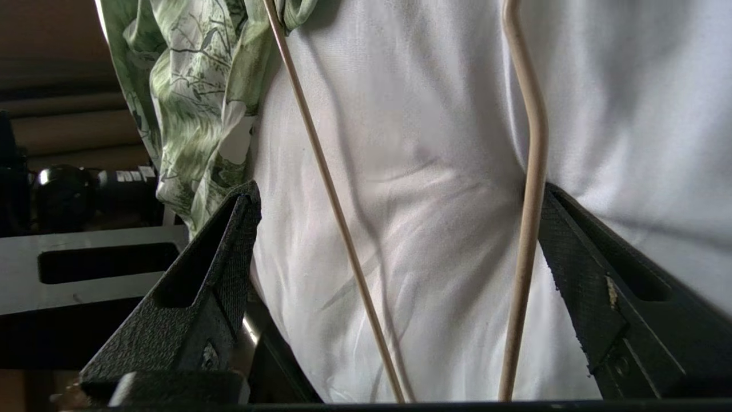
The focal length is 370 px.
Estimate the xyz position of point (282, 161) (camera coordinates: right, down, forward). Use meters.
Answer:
(-0.049, -0.026, 0.210)

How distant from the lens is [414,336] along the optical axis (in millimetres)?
146

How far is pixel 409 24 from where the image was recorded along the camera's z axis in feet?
0.370

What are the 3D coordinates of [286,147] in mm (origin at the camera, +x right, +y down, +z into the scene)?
(-45, -33, 201)

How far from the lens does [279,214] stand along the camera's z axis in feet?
0.753

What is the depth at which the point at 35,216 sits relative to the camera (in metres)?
0.610

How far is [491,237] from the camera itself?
0.107 meters

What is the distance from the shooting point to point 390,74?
125 millimetres

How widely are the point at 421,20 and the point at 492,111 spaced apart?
0.119 feet

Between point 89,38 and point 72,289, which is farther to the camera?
point 89,38

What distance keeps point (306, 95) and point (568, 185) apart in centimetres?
12.4

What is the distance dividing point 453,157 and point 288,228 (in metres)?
0.137

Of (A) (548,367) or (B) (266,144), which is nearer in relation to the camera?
(A) (548,367)

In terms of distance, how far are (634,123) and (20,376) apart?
0.494 m

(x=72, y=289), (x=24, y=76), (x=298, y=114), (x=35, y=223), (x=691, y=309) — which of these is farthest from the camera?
(x=24, y=76)

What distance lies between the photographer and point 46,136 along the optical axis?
1101mm

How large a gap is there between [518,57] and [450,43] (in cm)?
2.5

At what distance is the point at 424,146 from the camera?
12.0cm

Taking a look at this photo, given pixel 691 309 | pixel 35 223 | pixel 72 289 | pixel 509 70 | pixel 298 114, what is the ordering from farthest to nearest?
1. pixel 35 223
2. pixel 72 289
3. pixel 298 114
4. pixel 509 70
5. pixel 691 309

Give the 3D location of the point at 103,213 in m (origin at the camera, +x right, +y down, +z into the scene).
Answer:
(-0.493, 0.011, 0.682)

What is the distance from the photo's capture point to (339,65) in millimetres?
147

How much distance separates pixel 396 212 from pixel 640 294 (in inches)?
3.18

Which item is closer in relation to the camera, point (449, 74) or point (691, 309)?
point (691, 309)
